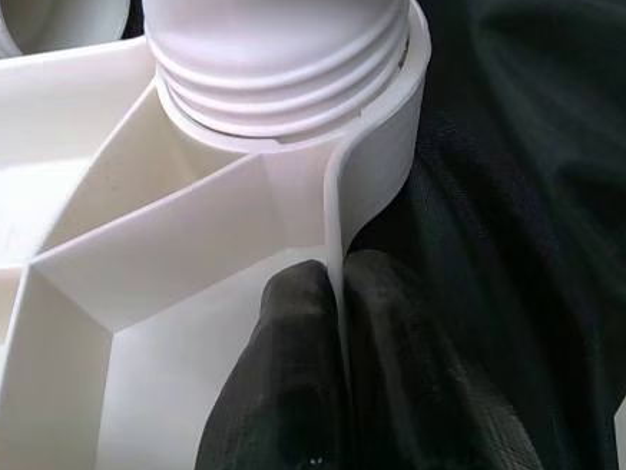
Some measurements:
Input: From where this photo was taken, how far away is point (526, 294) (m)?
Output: Approx. 0.114 meters
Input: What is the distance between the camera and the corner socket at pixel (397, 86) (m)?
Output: Approx. 0.105 meters
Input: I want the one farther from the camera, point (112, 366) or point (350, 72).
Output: Point (112, 366)
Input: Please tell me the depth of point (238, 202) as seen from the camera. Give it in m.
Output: Approx. 0.112 meters
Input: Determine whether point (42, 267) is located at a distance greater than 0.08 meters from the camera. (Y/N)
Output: Y
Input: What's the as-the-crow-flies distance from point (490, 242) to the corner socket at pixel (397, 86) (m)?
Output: Approx. 0.035 meters
